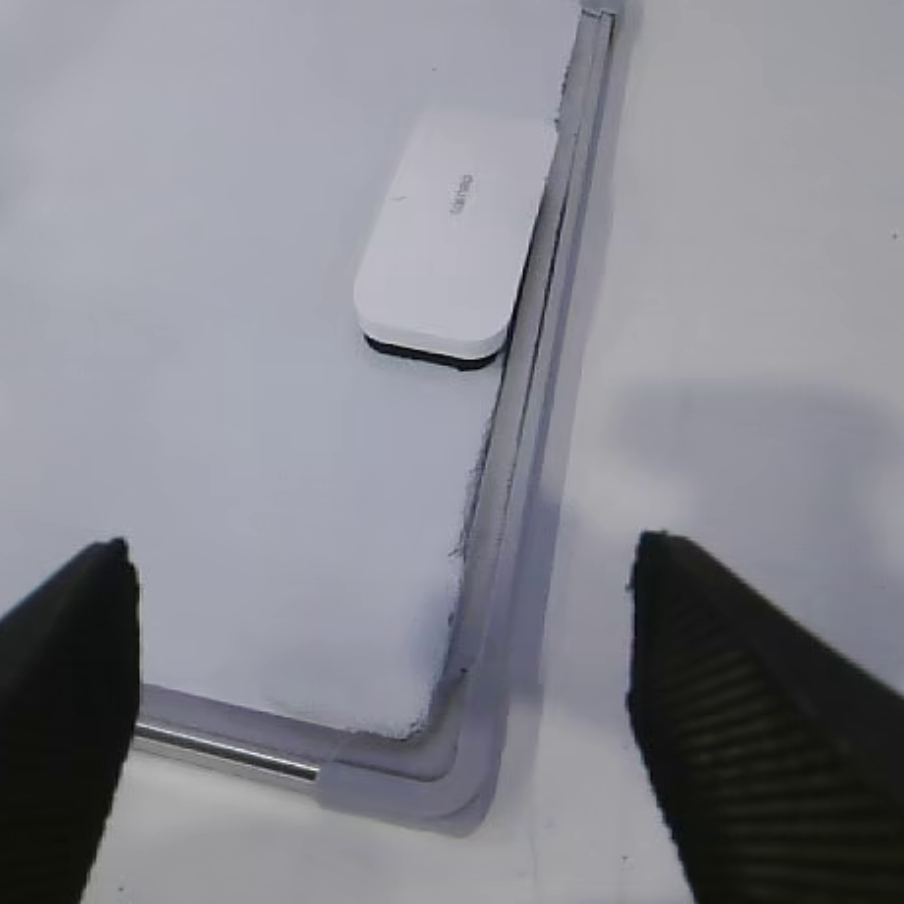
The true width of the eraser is 6.2 cm.
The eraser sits 38.0 cm from the camera.
